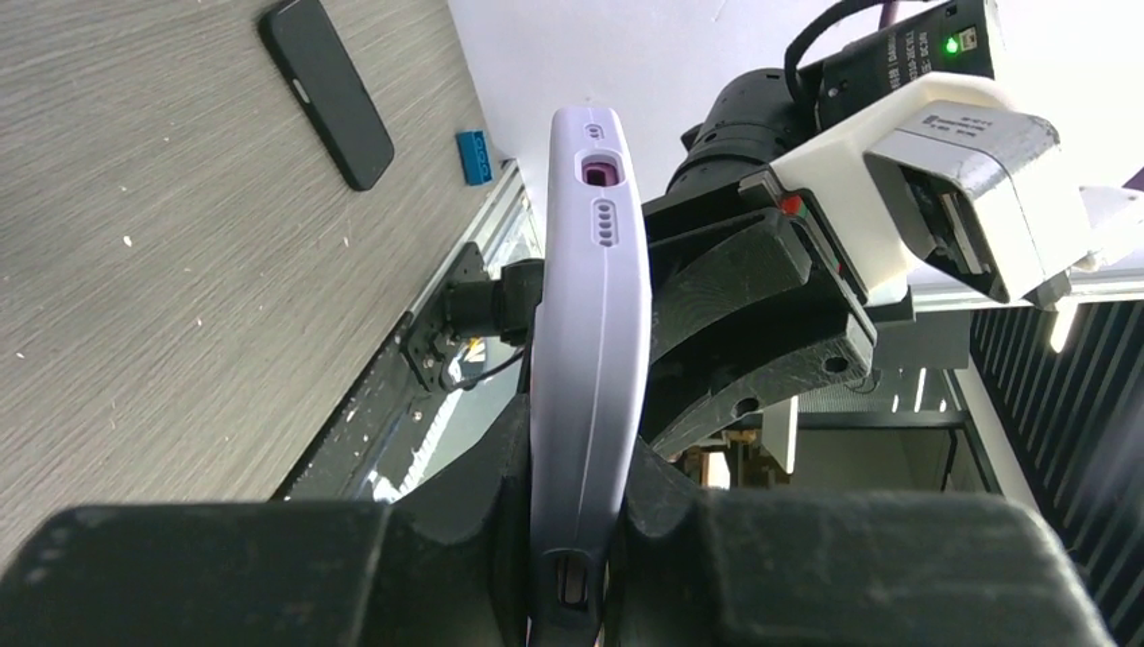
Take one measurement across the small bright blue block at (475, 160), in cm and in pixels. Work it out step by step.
Real span ≈ 6.6 cm
Endpoints: (468, 129), (481, 185)
Span in the image = sqrt((481 - 468)^2 + (185 - 129)^2) = 57 px
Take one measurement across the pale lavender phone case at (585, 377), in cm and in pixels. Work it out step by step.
Real span ≈ 1.4 cm
Endpoints: (530, 374), (645, 382)
Span in the image = sqrt((645 - 530)^2 + (382 - 374)^2) = 115 px
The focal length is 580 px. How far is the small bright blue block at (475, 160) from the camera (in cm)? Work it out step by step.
Depth = focal length * real span / span in the image = 580 * 6.6 / 57 = 67.2 cm
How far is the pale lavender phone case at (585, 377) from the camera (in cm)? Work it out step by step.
Depth = focal length * real span / span in the image = 580 * 1.4 / 115 = 7.1 cm
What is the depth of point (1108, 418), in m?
3.138
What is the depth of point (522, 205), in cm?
88.8
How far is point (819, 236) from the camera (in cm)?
17.7
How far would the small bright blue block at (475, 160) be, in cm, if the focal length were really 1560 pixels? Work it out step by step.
Depth = focal length * real span / span in the image = 1560 * 6.6 / 57 = 180.6 cm
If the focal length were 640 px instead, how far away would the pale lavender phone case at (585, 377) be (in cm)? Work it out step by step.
Depth = focal length * real span / span in the image = 640 * 1.4 / 115 = 7.8 cm
